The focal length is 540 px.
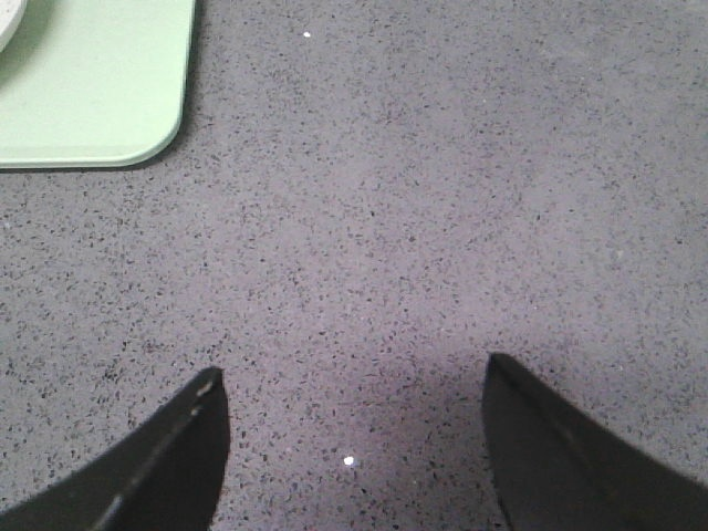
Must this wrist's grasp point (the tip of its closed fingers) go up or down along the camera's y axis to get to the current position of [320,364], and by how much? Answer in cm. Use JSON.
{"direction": "down", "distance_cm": 2.3}

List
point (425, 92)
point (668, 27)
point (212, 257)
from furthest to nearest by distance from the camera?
1. point (668, 27)
2. point (425, 92)
3. point (212, 257)

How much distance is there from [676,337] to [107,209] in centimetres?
31.0

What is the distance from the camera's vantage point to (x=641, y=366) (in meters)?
0.271

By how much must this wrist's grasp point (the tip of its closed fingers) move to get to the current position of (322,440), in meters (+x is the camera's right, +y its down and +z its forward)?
(-0.016, 0.055, 0.138)

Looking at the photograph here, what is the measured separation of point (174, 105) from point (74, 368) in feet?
0.518

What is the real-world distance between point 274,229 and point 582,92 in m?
0.214

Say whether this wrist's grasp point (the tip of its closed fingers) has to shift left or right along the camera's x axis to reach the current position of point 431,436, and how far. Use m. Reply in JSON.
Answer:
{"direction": "right", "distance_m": 0.035}

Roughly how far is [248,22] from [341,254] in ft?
0.610

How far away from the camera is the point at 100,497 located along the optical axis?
0.227 ft

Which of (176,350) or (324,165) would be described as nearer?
(176,350)

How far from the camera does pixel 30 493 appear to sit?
0.797ft

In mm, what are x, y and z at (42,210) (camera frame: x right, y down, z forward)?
(-172, -24, 307)

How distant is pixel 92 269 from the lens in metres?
0.292

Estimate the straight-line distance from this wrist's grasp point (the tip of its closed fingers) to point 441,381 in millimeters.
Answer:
159

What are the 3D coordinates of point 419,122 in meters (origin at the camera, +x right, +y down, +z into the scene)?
(0.043, -0.081, 0.337)

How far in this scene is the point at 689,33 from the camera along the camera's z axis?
372 mm

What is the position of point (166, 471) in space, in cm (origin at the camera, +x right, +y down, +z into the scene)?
(-2.7, 3.2, 7.9)

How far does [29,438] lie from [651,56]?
422 mm

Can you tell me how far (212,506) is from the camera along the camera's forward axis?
99mm

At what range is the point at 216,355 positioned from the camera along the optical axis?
272mm

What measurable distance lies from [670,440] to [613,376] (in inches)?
1.43

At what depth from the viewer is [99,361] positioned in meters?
0.270

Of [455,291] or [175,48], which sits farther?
[175,48]

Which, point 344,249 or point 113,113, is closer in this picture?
point 344,249

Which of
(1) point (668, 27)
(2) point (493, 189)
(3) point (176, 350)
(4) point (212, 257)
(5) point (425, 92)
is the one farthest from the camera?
(1) point (668, 27)

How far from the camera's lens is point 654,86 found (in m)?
0.351
